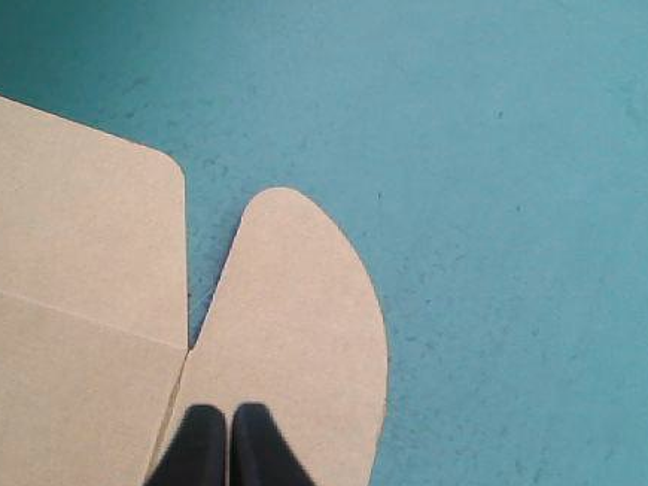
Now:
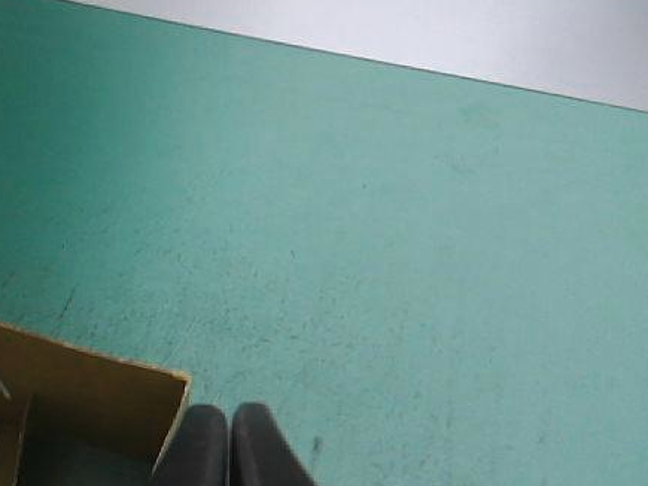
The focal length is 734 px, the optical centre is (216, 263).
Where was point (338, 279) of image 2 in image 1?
[434, 246]
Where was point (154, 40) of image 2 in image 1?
out of view
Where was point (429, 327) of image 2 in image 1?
[542, 338]
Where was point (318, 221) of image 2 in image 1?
[423, 156]
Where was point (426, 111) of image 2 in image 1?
[611, 17]
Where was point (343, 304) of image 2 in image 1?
[432, 284]
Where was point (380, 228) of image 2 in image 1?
[507, 183]
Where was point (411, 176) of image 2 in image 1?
[568, 113]
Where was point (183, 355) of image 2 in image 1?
[203, 315]
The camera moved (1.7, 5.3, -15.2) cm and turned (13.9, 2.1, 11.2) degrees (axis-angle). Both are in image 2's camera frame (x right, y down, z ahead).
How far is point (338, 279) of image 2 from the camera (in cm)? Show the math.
In image 1: (434, 246)
Lens distortion: small
Without the rotation = (434, 246) rotated by (-13.9, -2.1, -11.2) degrees = (419, 384)
Parallax in y = 384 - 279 = 105 px
Pixels from centre = 384 - 263 = 121 px
Depth = (focal length × move down - pixels from centre × move ahead) / parallax = (734 × 5.3 - 121 × (-15.2)) / 105 = (3890.2 - (-1839.2)) / 105 = 5729.4 / 105 = 54.6 cm
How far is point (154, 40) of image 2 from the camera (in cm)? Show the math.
In image 1: out of view, so can't triangulate
Depth by eye ≈ 65.5 cm
